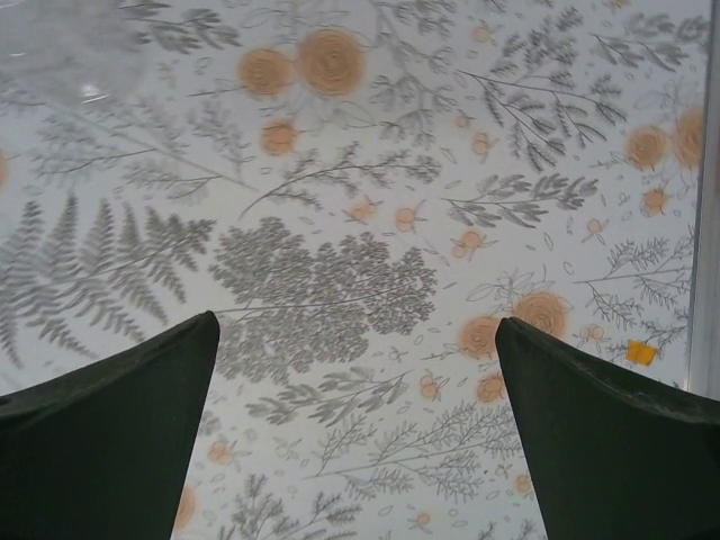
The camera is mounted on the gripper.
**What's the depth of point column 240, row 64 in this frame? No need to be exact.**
About 26 centimetres.

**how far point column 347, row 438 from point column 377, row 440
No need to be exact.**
They're about 2 centimetres apart.

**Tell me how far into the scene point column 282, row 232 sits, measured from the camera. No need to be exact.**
The camera is 28 centimetres from point column 282, row 232.

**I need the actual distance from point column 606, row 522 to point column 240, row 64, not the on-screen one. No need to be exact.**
About 27 centimetres, straight-line.

